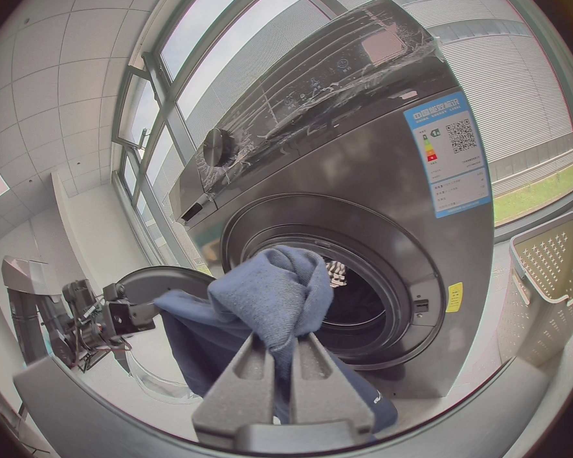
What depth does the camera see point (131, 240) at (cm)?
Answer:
The camera is 270.6 cm from point (131, 240).
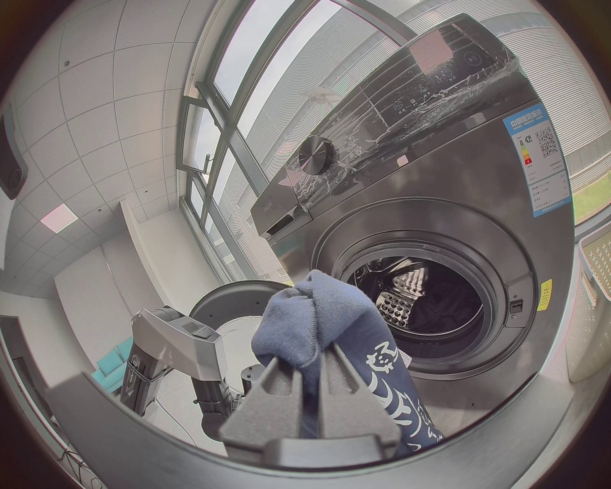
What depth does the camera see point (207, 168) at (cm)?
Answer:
The camera is 204.3 cm from point (207, 168).
